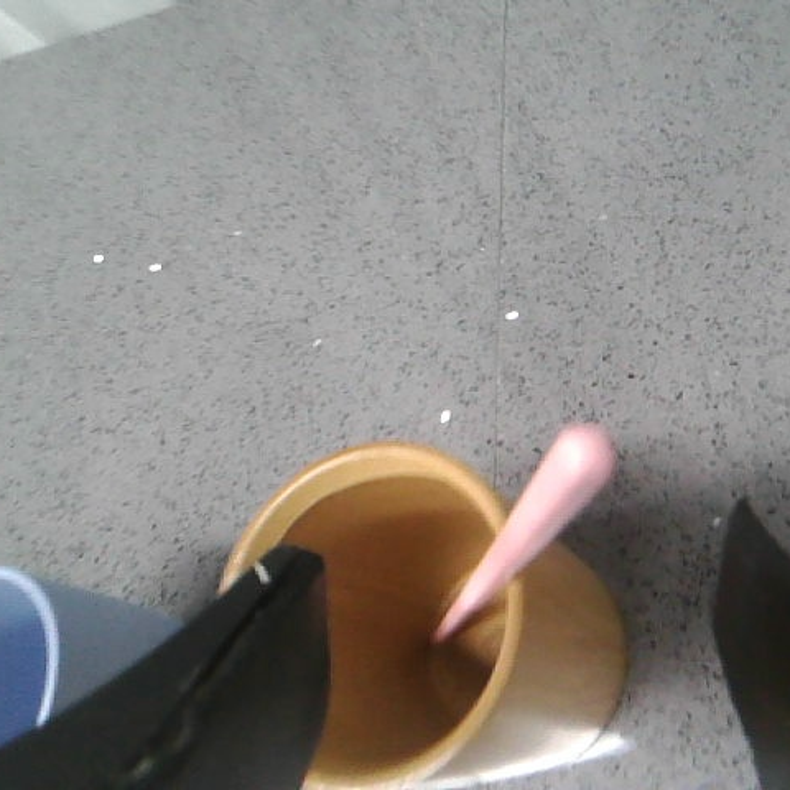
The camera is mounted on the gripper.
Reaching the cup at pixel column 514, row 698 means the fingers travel 0.0cm to the left, 6.1cm down and 4.8cm forward.
